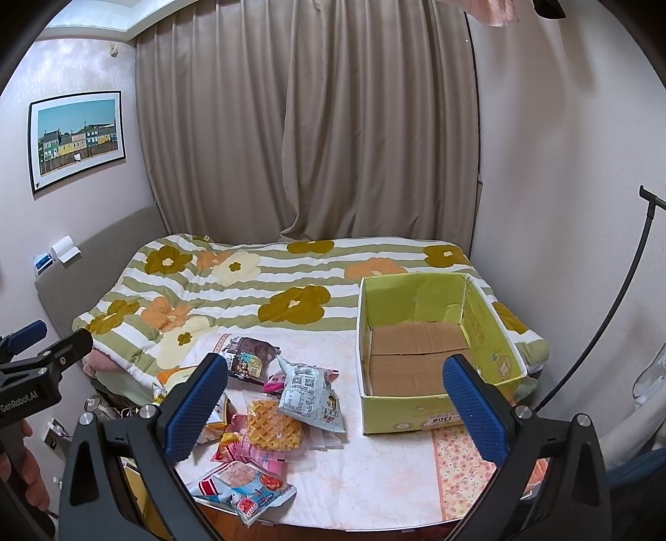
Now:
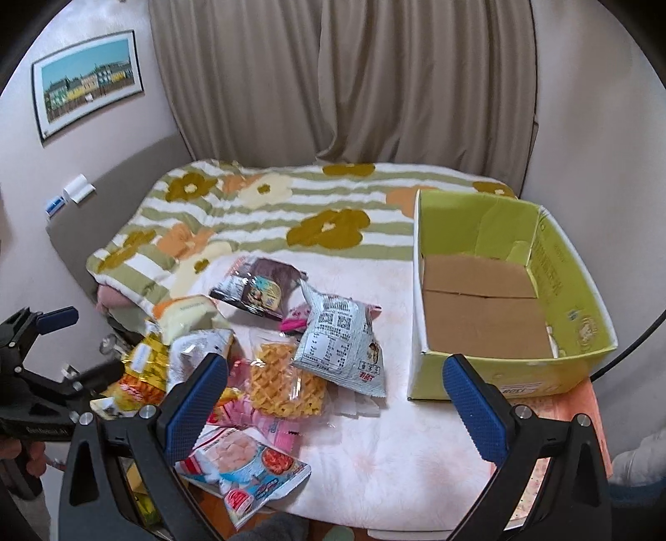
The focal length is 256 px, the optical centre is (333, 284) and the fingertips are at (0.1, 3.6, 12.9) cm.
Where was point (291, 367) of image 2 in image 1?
[275, 415]
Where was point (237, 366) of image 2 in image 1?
[234, 418]
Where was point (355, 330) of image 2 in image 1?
[317, 387]
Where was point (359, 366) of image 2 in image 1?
[322, 411]
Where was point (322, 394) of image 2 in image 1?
[299, 433]
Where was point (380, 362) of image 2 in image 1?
[338, 409]
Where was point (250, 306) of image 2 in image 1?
[239, 374]
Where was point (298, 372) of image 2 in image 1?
[280, 418]
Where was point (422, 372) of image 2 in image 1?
[366, 412]
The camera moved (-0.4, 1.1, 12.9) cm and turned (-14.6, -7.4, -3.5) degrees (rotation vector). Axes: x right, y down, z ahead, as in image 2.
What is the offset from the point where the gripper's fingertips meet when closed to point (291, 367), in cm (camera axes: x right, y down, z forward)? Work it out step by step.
Match in image 1: (275, 415)
Lens distortion: too large to triangulate
Depth ≈ 25.7 cm
Right of the camera ≈ -4.4 cm
Down from the camera ≈ 8.8 cm
Offset = (right, down, depth) - fingertips = (-4.4, 8.8, 25.7) - (0.1, 3.6, 12.9) = (-4.5, 5.2, 12.8) cm
Between the fingers? no
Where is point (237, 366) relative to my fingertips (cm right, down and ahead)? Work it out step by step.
Match in image 1: (234, 418)
Lens distortion: too large to triangulate
Depth ≈ 28.5 cm
Right of the camera ≈ -11.8 cm
Down from the camera ≈ 10.1 cm
Offset = (right, down, depth) - fingertips = (-11.8, 10.1, 28.5) - (0.1, 3.6, 12.9) = (-11.9, 6.5, 15.6) cm
Between the fingers? no
